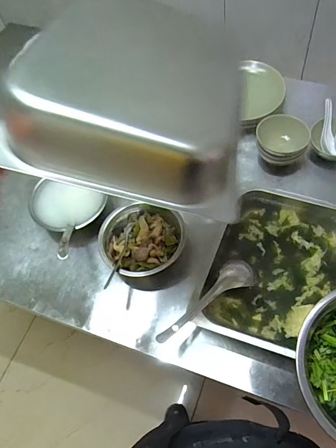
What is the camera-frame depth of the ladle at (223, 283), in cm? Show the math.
Edges: (155, 338), (254, 275)
True size across the view: about 21.3 cm
Size in pixels = sqrt((254 - 155)^2 + (338 - 275)^2) = 117 px
Focal length: about 330 px
Depth = focal length * true size / size in pixels = 330 * 21.3 / 117 = 60.1 cm
